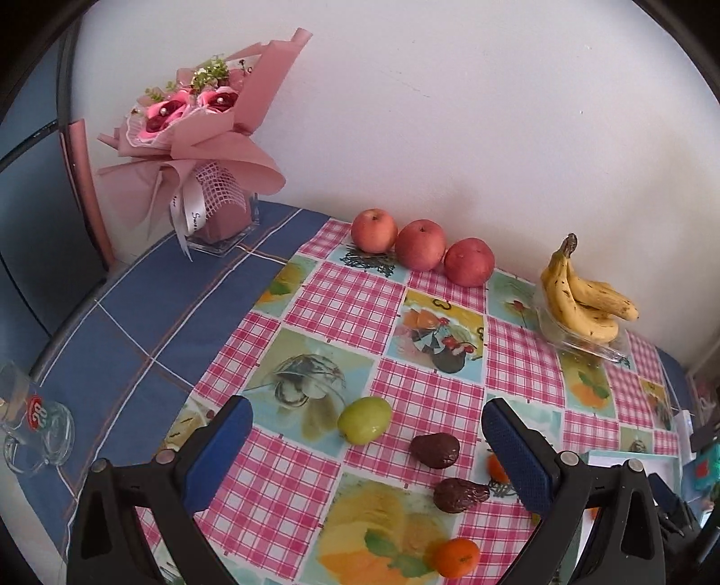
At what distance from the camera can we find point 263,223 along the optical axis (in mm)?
452

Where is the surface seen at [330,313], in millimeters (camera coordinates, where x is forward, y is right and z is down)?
(328, -41, -3)

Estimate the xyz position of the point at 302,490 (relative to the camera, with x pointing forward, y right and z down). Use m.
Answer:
(0.199, -0.054, 0.149)

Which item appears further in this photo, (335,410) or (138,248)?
(138,248)

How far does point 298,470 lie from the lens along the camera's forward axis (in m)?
0.211

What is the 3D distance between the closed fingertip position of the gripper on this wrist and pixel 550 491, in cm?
9.4

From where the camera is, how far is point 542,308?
0.328 metres

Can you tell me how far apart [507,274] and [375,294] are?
25.6 cm

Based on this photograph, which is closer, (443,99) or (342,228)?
(443,99)

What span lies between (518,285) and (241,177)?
44.5cm

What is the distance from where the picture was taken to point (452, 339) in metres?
0.323

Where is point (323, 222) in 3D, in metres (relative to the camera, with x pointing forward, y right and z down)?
(0.471, -0.074, -0.168)

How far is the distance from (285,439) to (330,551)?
111 mm

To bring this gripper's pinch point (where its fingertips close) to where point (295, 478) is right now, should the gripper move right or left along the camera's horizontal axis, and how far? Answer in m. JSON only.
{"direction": "left", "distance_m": 0.060}

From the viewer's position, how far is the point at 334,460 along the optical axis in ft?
0.726

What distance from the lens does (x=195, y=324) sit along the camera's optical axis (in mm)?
296

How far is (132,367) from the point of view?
24.0 cm

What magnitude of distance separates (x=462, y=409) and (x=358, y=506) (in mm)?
144

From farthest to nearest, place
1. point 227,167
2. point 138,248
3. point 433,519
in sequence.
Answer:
point 138,248 → point 227,167 → point 433,519

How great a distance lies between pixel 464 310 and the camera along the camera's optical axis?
363mm

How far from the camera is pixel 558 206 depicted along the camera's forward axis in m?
0.338

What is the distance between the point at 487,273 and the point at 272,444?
35.0 cm

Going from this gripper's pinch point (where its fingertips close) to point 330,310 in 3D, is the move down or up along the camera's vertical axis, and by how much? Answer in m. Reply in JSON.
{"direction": "up", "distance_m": 0.043}

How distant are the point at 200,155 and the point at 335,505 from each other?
1.174 feet

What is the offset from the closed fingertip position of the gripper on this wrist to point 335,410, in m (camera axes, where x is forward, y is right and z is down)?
(0.123, -0.028, 0.055)

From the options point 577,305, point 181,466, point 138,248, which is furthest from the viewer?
point 138,248

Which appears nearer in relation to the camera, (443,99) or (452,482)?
(452,482)
